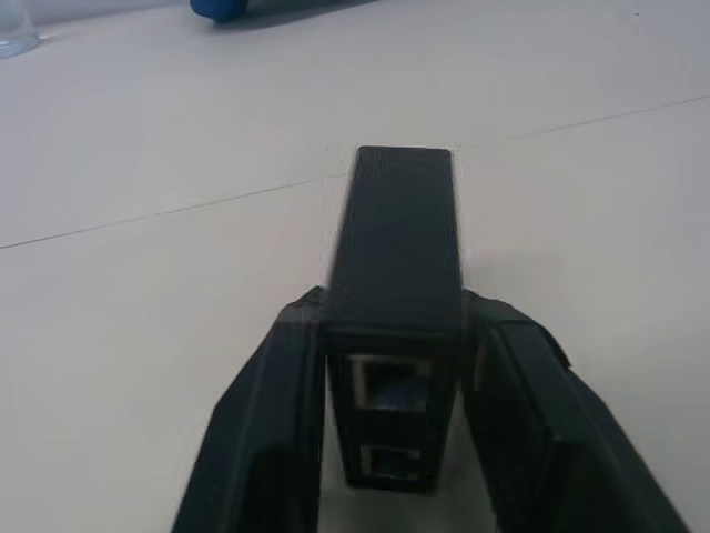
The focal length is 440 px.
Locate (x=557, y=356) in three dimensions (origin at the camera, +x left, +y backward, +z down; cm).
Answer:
(-3.2, -6.8, 1.4)

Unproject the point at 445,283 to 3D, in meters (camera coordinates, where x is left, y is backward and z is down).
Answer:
(-0.015, -0.073, 0.003)

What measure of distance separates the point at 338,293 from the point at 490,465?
0.040m

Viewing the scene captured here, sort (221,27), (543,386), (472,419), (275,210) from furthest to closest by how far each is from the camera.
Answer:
(221,27)
(275,210)
(472,419)
(543,386)

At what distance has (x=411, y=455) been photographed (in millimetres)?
88

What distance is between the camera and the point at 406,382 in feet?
0.246

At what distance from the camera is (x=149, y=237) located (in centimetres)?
17.2

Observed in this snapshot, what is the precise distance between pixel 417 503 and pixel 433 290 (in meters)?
0.040

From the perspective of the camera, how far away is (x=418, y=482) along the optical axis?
0.307 feet

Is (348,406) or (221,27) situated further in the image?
(221,27)

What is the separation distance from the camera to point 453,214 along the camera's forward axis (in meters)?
0.087

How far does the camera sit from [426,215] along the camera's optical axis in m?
0.087

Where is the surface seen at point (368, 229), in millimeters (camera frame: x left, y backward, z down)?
(-3, -85, -8)

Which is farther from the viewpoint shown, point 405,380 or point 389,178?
point 389,178

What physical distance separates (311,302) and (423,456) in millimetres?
38

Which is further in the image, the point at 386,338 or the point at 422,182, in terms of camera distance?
the point at 422,182

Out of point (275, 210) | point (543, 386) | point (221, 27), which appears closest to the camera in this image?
point (543, 386)

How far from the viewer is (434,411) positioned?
79 millimetres

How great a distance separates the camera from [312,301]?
91mm

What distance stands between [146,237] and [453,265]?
139 millimetres

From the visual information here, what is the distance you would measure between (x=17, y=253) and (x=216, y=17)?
270 millimetres

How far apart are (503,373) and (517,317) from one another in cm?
1.4

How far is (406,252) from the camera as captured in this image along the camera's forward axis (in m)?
0.079
